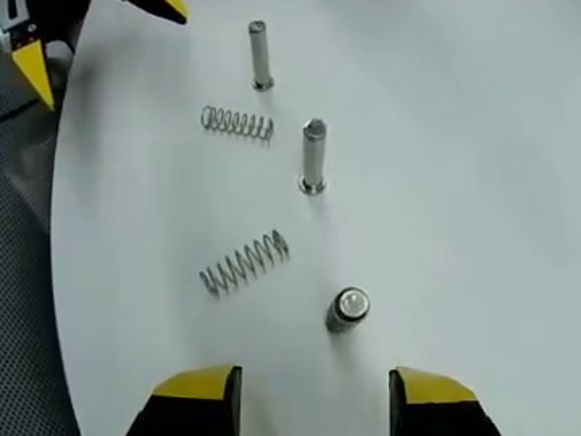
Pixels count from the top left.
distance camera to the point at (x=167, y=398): 8.4 cm.
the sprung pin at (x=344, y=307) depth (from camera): 13.2 cm.
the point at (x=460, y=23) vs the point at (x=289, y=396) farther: The point at (x=460, y=23).
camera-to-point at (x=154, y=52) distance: 28.4 cm.
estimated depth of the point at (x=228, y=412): 8.1 cm.
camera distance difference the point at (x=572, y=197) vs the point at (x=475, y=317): 3.0 cm.
